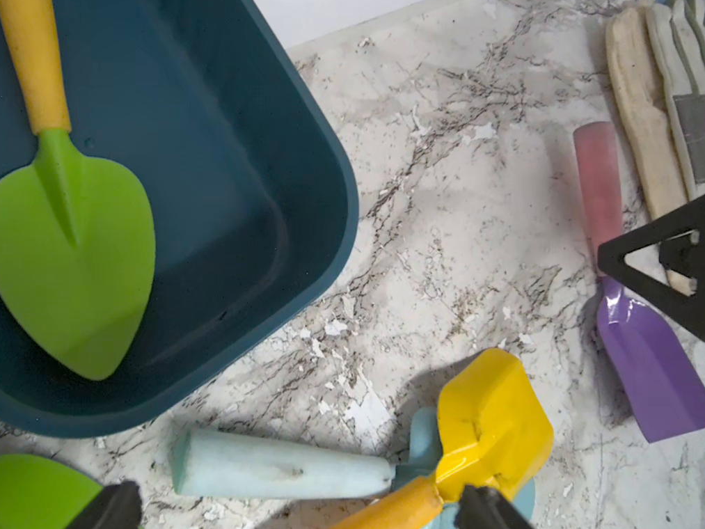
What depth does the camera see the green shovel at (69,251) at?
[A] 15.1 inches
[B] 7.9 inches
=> [B]
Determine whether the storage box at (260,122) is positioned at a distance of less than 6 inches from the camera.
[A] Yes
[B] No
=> [B]
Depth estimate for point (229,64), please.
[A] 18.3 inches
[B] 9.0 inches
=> [B]
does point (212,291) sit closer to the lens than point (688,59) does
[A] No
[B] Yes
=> [B]
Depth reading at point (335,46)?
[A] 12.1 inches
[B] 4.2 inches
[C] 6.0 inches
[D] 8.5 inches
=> [A]
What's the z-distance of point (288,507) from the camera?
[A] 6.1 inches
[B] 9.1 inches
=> [B]
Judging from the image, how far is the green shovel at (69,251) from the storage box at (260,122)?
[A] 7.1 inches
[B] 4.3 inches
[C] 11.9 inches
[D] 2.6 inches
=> [B]
